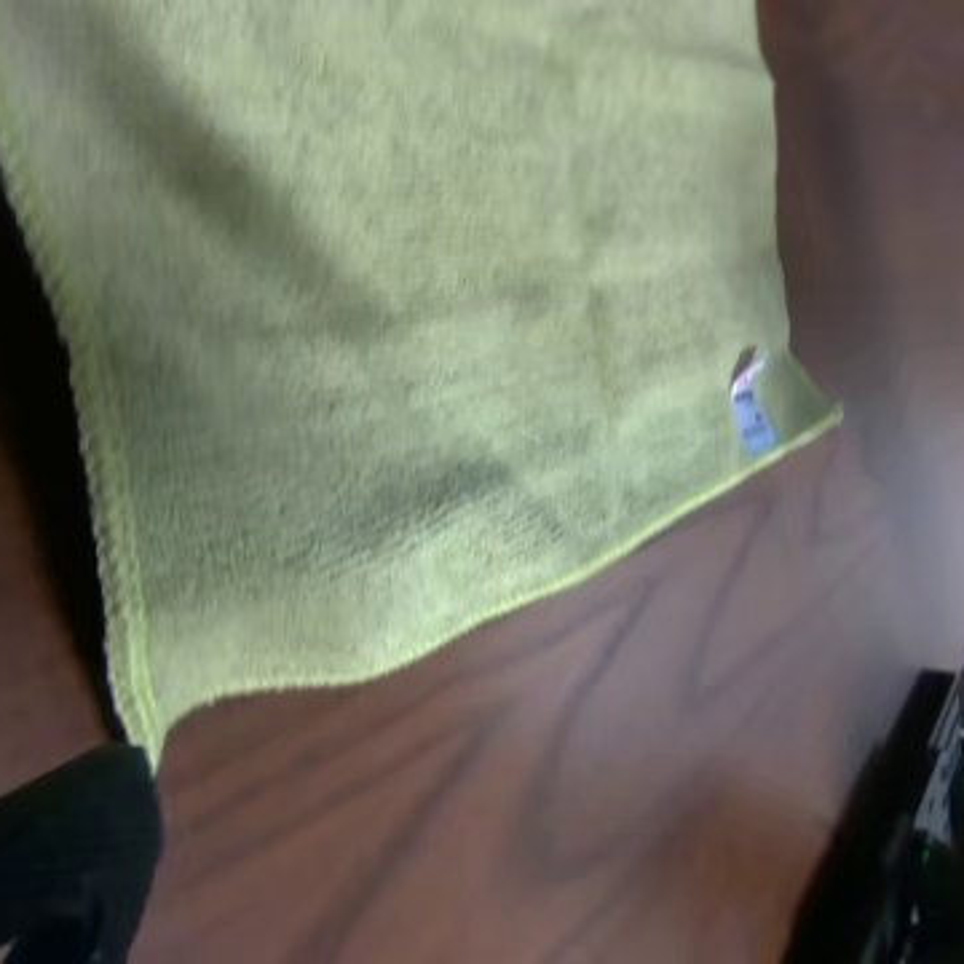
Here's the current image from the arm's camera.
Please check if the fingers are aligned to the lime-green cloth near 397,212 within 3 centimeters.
no

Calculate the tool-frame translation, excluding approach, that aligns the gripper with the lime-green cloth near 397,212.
3.0 centimeters to the left; 4.4 centimeters up

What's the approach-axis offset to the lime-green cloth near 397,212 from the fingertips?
around 10.9 centimeters

